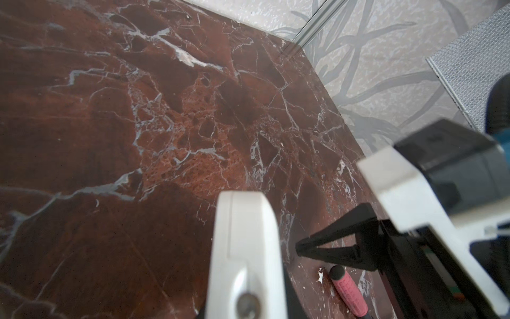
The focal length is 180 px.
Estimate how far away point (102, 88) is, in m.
0.14
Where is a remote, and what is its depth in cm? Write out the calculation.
Position in the image: (246, 248)
Opposite edges: (211, 255), (280, 255)
Size in the image = 280 − 211 = 69 px
True size ≈ 2.3 cm
Depth = focal length × true size ÷ size in the image = 180 × 2.3 ÷ 69 = 6.0 cm
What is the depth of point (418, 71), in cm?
44.3
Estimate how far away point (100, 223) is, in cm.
11.2
